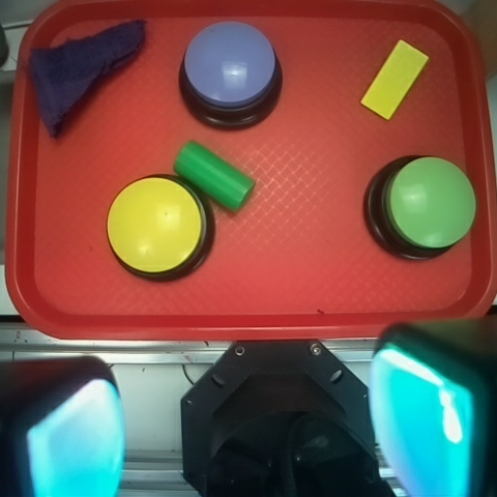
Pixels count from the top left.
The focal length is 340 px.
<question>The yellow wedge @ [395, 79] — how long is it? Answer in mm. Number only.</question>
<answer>65</answer>
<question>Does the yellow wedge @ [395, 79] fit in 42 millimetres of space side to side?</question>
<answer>yes</answer>
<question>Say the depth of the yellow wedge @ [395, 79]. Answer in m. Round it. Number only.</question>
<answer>0.28</answer>
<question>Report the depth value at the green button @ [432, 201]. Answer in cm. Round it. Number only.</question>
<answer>25</answer>
